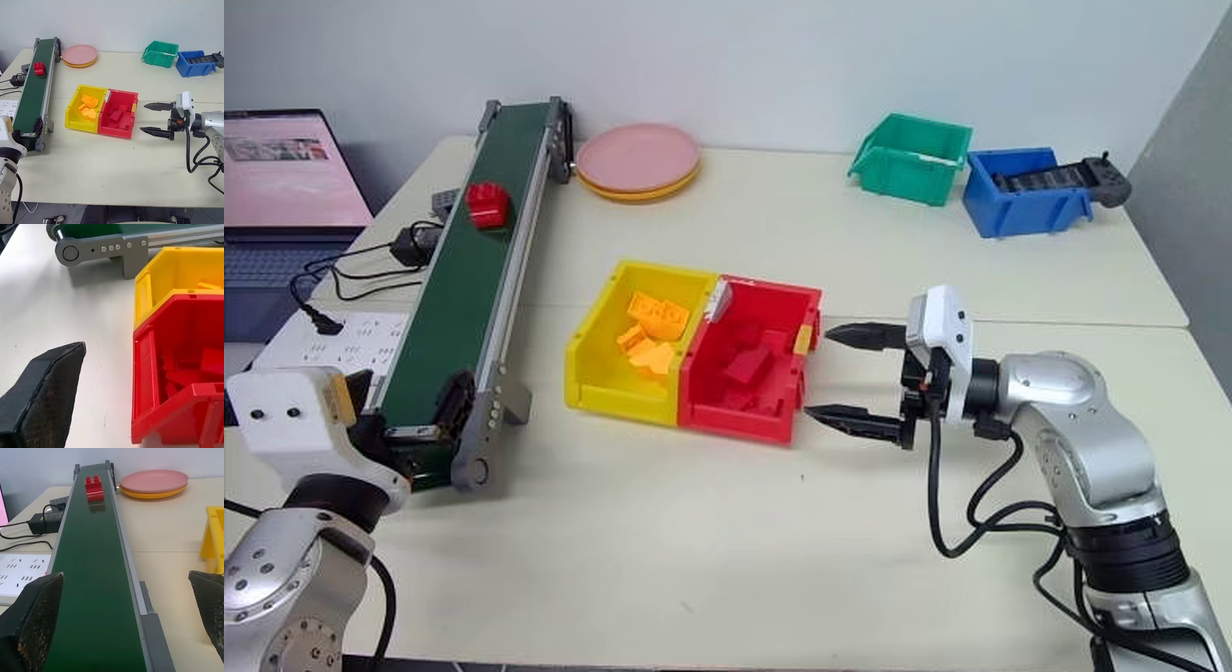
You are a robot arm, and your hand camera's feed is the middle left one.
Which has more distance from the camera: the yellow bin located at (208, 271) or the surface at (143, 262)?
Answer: the surface at (143, 262)
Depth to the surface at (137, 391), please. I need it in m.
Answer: That's 0.203m.
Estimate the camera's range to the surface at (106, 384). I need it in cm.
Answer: That's 27.0cm.
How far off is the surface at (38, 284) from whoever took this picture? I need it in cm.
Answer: Its depth is about 43.3cm.
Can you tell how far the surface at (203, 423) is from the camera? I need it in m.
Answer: 0.171m.
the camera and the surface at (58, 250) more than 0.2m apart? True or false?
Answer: True.
